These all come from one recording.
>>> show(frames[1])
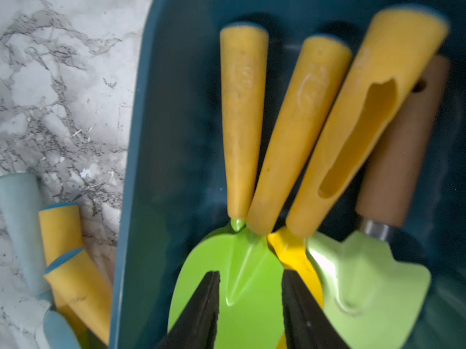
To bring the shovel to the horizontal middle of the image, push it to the left.
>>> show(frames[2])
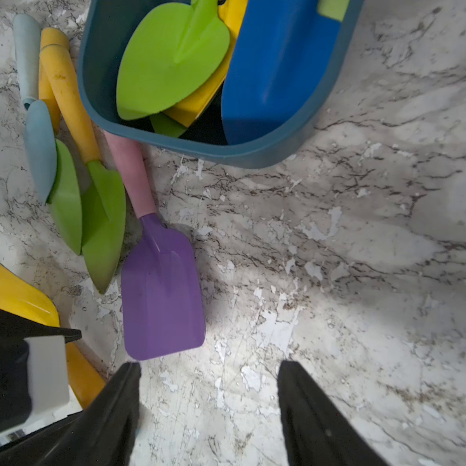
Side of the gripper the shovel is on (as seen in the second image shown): left
